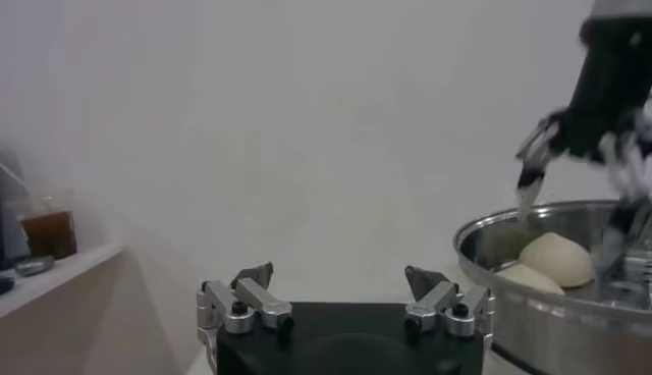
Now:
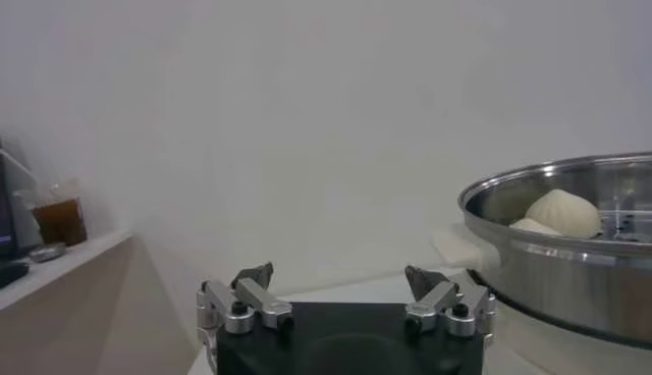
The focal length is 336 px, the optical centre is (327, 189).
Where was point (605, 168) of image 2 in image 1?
[598, 213]
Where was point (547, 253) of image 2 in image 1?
[538, 307]
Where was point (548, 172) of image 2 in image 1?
[542, 213]
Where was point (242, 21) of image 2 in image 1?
[247, 45]
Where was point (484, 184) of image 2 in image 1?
[479, 223]
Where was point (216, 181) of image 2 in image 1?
[211, 200]
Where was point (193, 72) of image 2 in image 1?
[195, 92]
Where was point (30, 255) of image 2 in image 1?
[16, 267]
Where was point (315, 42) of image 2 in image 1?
[317, 69]
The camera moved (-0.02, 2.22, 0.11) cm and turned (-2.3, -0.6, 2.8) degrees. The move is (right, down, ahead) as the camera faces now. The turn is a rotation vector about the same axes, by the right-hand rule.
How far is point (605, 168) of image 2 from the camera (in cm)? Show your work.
Match in image 1: (598, 213)
Lens distortion: small
Corrected for the turn = (598, 213) rotated by (2.3, 0.6, -2.8) degrees = (604, 186)
Parallax in y = 186 − 168 = 18 px
Pixels from centre = 186 − 189 = -3 px
Depth = (focal length × move down − pixels from centre × move ahead) / parallax = (336 × 2.22 − (-3) × 0.11) / 18 = (745.92 − (-0.33)) / 18 = 746.25 / 18 = 41.5 cm
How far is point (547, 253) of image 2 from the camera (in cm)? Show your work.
Match in image 1: (538, 307)
Lens distortion: small
Corrected for the turn = (538, 307) rotated by (2.3, 0.6, -2.8) degrees = (545, 282)
Parallax in y = 282 − 253 = 29 px
Pixels from centre = 282 − 189 = 93 px
Depth = (focal length × move down − pixels from centre × move ahead) / parallax = (336 × 2.22 − 93 × 0.11) / 29 = (745.92 − 10.23) / 29 = 735.69 / 29 = 25.4 cm
